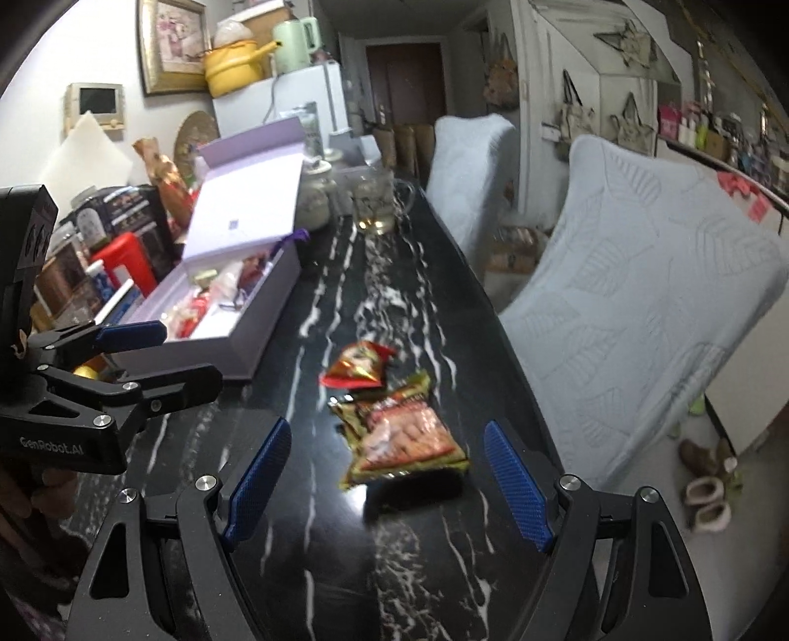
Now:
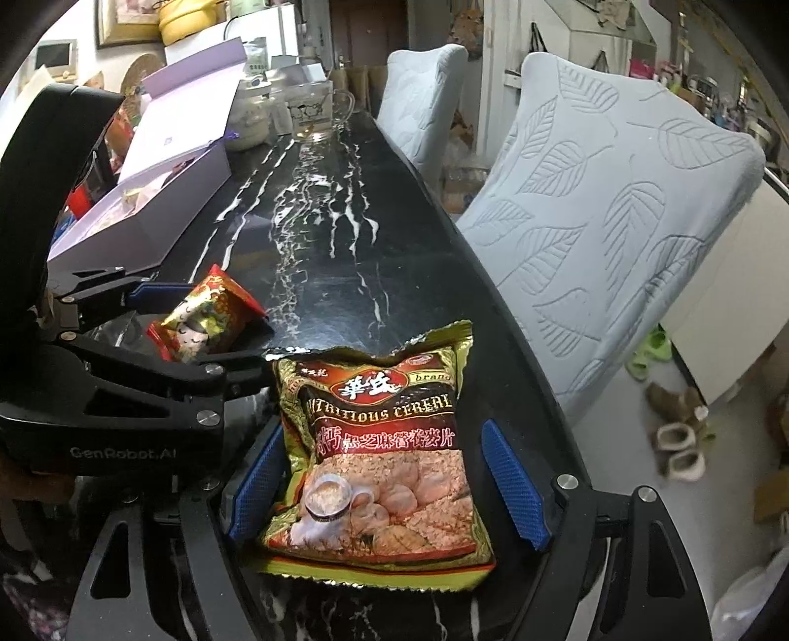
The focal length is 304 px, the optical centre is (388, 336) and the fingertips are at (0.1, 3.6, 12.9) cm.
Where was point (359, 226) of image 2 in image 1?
[439, 366]
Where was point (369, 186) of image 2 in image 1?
[441, 310]
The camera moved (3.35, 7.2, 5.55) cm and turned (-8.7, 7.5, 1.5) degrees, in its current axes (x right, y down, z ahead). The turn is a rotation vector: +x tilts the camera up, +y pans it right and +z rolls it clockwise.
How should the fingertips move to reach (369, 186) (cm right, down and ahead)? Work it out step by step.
Same point in image 1: (441, 310)
Lens distortion: too large to triangulate
Depth ≈ 28.2 cm
Right of the camera ≈ -1.9 cm
Down from the camera ≈ -15.2 cm
From the fingertips = (right, down, depth) − fingertips = (-1.9, -15.2, 28.2) − (0.1, 3.6, 12.9) = (-2.0, -18.8, 15.3) cm
Would closing now pinch that exact spot? no
